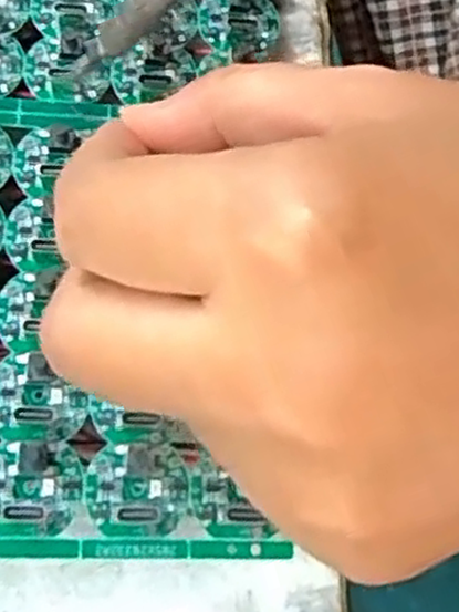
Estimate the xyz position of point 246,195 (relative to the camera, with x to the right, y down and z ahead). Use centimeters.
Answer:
(0.2, -1.6, 11.9)

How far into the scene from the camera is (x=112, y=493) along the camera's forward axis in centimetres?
17.9

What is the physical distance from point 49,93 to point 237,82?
6.2 cm

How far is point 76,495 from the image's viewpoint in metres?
0.178

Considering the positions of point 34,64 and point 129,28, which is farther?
point 34,64

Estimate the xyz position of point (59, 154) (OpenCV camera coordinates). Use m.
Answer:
(-0.041, -0.037, 0.198)

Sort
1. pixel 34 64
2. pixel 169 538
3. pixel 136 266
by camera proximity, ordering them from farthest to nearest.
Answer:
pixel 34 64 → pixel 169 538 → pixel 136 266

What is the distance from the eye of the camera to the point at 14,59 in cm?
20.3

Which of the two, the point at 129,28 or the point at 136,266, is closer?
the point at 136,266

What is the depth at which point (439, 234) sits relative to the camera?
12.4 cm

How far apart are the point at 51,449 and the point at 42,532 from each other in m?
0.016

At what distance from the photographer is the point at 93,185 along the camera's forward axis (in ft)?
0.461

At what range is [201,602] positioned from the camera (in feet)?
0.624

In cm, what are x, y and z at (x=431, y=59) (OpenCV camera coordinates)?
(8.4, -10.2, 33.6)

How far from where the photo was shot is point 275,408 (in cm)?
12.3

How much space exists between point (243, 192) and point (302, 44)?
12.4 centimetres

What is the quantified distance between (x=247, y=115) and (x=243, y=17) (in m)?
0.068

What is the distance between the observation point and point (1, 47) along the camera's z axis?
8.00 inches

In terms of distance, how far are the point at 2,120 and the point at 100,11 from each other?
0.040 meters

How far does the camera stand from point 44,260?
191 mm

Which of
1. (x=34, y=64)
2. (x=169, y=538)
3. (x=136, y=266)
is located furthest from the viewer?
(x=34, y=64)

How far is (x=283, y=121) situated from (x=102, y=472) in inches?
3.24
